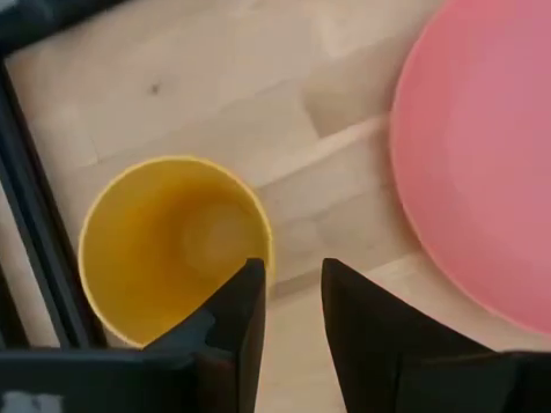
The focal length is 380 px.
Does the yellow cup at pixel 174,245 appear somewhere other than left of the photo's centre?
no
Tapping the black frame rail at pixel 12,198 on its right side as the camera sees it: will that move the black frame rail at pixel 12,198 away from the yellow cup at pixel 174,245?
yes
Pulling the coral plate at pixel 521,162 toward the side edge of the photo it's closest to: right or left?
right
